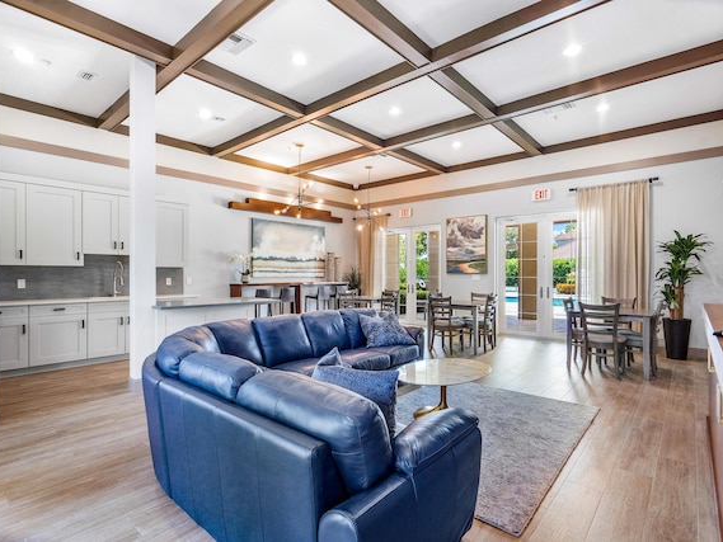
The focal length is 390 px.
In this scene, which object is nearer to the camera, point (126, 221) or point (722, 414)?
point (722, 414)

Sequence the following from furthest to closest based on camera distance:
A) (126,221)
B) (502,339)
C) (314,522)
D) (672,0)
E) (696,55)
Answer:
(502,339) → (126,221) → (696,55) → (672,0) → (314,522)

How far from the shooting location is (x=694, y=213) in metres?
5.89

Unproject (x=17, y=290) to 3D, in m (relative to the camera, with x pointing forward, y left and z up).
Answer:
(5.16, 4.62, -0.25)

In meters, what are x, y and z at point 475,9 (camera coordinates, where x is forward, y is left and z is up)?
(3.44, -1.01, 2.31)

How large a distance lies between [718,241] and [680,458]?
4.54 meters

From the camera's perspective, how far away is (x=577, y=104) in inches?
212

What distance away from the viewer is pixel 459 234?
8.41 m

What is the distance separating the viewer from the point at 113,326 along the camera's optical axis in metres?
5.49

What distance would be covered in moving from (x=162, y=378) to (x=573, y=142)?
7.36 metres

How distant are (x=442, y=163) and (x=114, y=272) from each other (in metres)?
6.45

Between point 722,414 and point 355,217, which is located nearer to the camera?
point 722,414

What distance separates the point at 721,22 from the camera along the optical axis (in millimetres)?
3618

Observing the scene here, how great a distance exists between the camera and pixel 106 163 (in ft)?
19.5

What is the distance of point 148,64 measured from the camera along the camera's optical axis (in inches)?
161

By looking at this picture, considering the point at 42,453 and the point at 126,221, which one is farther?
the point at 126,221

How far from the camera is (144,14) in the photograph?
3481 mm

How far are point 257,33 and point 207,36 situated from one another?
49 cm

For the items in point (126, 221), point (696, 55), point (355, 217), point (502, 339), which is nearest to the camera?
point (696, 55)

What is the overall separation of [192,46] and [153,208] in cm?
169

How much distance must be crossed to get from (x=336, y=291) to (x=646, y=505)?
6.64 m

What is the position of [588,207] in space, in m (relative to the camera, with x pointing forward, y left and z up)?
(6.76, -3.94, 1.10)

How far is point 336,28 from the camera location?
146 inches
